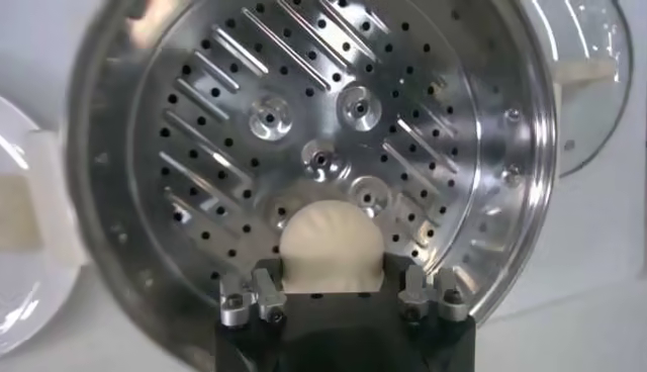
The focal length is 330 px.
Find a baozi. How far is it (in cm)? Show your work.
Location: (331, 247)
Endpoints: (280, 246), (384, 246)
Apparent size = 384 − 280 = 104 px
Real size ≈ 7.3 cm
Depth = focal length × real size / apparent size = 330 × 7.3 / 104 = 23.2 cm
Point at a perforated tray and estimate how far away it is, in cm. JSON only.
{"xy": [243, 172], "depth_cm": 25.6}
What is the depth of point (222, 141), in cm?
25.0
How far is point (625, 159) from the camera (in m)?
0.525
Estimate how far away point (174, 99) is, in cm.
23.9
